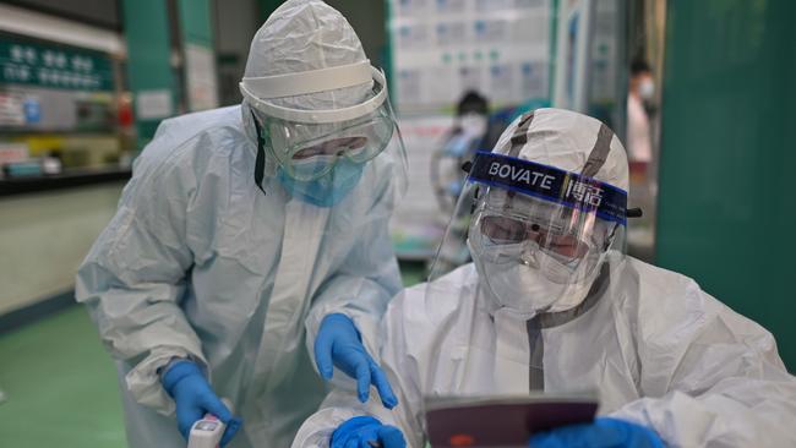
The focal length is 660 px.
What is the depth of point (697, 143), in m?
1.22
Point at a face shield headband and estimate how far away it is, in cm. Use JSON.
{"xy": [550, 185], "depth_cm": 83.8}
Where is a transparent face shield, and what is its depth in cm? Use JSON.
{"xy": [535, 230], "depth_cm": 87.0}
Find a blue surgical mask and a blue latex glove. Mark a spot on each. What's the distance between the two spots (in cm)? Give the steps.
Blue surgical mask: at (325, 184), depth ≈ 101.2 cm
Blue latex glove: at (350, 358), depth ≈ 95.4 cm
Offset in the image plane ≈ 25.7 cm
Depth offset = 101.2 − 95.4 = 5.8 cm
Total distance = √(offset in the image plane² + depth offset²) = √(25.7² + 5.8²) = 26.3 cm
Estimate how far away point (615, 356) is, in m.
0.88
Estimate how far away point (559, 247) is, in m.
0.87
